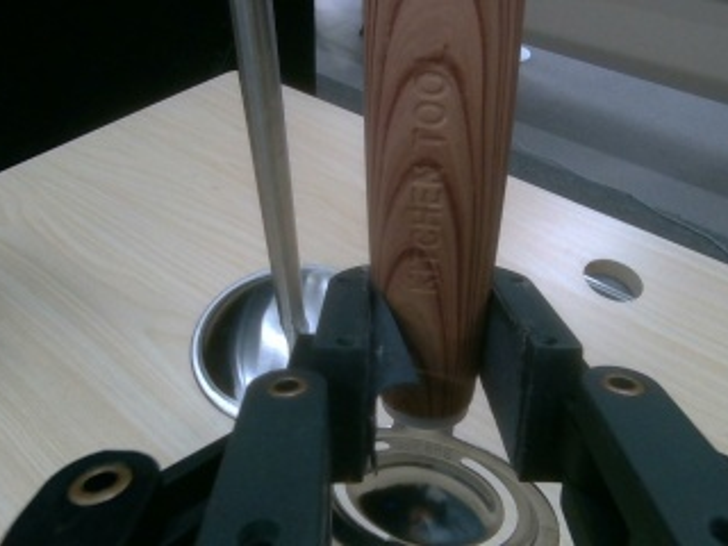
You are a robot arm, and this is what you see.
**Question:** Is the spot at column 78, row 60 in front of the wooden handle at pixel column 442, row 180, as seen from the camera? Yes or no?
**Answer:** No.

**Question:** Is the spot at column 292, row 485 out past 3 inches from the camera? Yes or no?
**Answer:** No.

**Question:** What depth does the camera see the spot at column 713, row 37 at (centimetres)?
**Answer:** About 108.2 centimetres.

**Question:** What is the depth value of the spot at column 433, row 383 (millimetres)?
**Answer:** About 97 millimetres.

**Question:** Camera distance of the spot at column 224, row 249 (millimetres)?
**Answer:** About 427 millimetres.

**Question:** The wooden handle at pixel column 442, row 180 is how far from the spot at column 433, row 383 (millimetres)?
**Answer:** About 40 millimetres.

